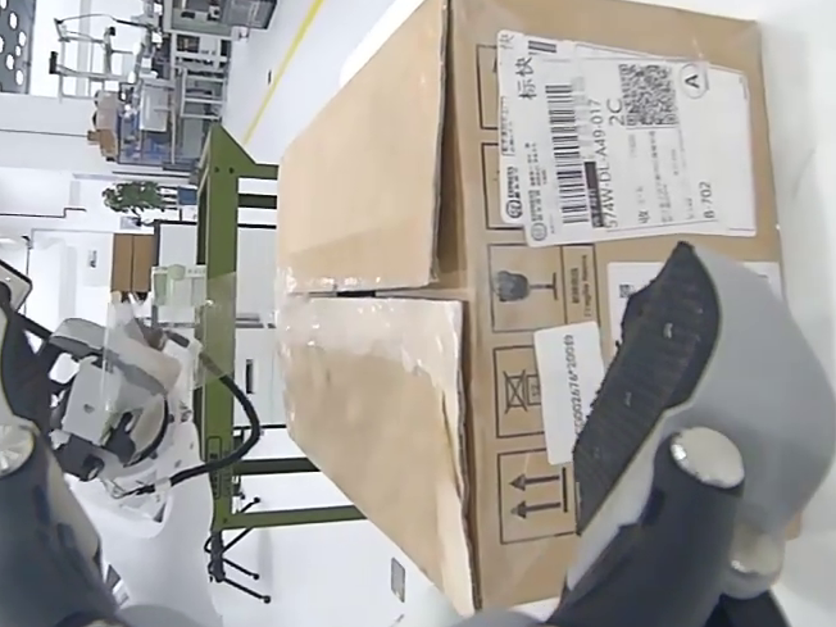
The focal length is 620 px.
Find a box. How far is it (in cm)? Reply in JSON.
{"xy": [423, 264], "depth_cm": 23.8}
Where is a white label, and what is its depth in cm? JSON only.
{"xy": [622, 142], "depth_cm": 24.4}
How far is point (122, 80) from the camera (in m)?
5.68
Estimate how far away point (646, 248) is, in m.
0.24
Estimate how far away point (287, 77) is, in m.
3.93
